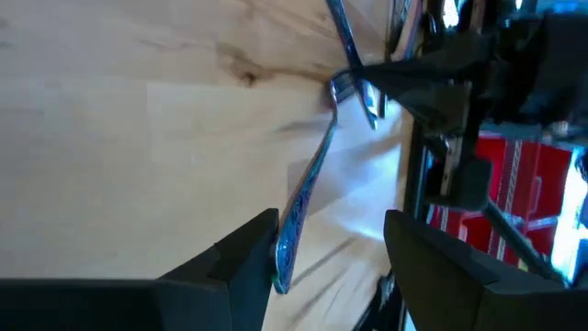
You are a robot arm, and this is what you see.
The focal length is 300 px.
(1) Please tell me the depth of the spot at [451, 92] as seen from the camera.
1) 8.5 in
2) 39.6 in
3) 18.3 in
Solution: 1)
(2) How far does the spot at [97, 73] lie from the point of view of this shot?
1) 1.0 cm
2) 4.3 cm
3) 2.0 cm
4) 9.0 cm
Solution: 4)
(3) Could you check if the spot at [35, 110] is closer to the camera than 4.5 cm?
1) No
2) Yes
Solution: 1)
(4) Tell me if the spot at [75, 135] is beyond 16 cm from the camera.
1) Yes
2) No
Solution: 2)
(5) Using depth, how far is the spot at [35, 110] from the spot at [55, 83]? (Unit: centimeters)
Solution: 0.9 cm
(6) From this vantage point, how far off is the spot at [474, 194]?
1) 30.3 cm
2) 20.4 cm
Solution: 2)
